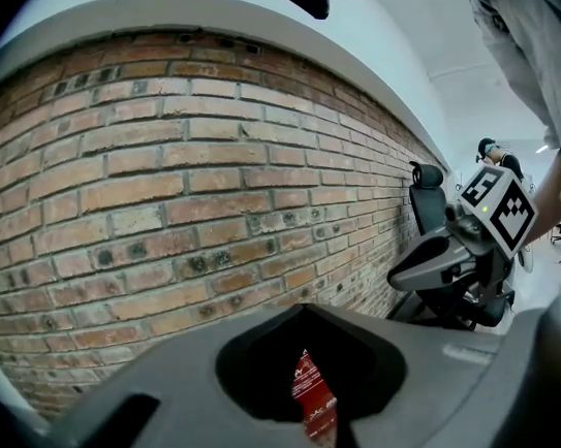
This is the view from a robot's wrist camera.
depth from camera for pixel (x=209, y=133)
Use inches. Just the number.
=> 12.3
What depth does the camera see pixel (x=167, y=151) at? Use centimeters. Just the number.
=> 27.7
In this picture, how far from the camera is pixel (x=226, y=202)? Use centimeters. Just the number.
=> 34.7
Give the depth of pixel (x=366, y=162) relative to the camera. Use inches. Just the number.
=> 23.3
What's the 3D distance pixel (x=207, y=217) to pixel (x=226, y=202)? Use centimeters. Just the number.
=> 5.4
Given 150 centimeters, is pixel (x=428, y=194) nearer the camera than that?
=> yes
